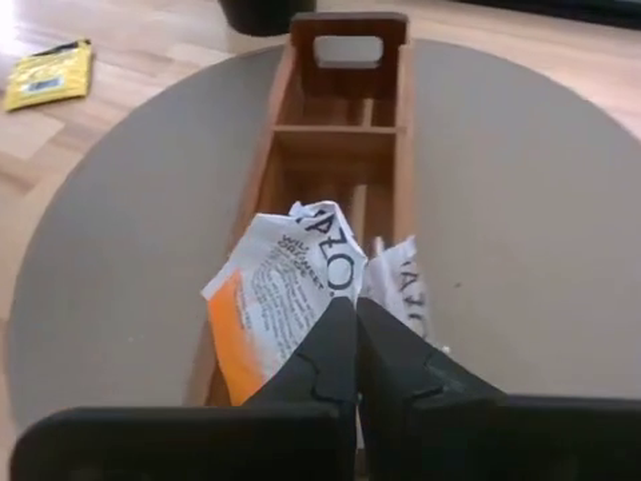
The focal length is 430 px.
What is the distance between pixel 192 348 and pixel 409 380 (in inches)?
6.73

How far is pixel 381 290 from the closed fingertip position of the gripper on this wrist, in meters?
0.041

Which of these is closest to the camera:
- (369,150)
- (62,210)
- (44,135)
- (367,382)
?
(367,382)

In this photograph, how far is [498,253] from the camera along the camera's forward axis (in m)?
0.235

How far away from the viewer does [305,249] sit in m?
0.142

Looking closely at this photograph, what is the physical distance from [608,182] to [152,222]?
10.74 inches

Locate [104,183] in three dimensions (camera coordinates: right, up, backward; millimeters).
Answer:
(-143, 38, -282)

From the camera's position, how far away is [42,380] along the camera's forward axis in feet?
0.690

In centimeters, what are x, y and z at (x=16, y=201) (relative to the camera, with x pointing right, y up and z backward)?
(-20.0, 2.6, -27.9)

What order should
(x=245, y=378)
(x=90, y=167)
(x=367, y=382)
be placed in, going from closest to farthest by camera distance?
1. (x=367, y=382)
2. (x=245, y=378)
3. (x=90, y=167)

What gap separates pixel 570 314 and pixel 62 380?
9.94 inches

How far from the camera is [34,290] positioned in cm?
23.9

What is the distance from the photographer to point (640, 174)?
259 mm

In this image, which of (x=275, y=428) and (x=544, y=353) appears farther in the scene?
(x=544, y=353)

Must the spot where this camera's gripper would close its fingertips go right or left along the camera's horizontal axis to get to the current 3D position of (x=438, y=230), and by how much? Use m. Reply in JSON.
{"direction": "right", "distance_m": 0.058}

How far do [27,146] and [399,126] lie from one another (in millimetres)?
269

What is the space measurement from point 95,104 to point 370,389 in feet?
1.106

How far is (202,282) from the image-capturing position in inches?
9.30

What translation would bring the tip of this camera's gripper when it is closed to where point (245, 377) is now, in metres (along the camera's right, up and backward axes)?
(-0.032, -0.025, -0.029)

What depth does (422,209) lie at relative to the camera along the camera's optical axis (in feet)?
0.834

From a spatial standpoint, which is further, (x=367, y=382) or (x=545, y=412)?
(x=367, y=382)

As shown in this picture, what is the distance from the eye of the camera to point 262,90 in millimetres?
326

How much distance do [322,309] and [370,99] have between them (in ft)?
0.636

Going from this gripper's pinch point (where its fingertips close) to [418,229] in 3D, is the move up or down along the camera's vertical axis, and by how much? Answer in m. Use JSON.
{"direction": "up", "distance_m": 0.026}

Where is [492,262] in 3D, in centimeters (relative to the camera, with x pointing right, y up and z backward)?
(9.1, -1.2, -23.2)

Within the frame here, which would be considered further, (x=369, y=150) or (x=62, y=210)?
(x=62, y=210)

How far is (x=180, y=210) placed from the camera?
26.6cm
